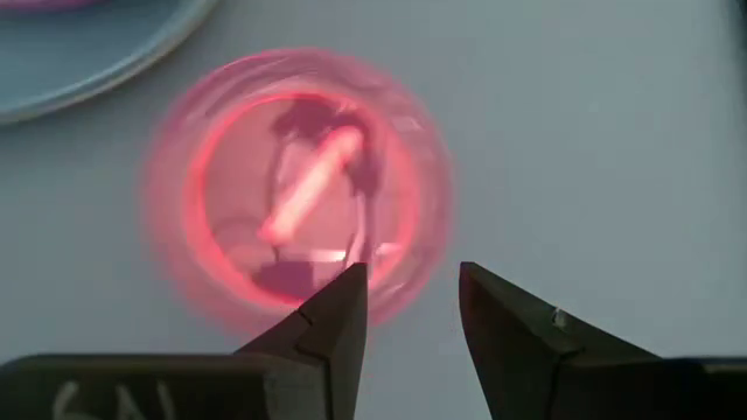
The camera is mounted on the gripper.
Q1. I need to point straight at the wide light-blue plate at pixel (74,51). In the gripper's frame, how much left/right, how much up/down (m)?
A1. 0.147 m left, then 0.064 m up.

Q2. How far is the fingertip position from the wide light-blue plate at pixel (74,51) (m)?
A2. 0.183 m.

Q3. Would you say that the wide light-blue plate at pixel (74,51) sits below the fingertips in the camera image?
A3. No.

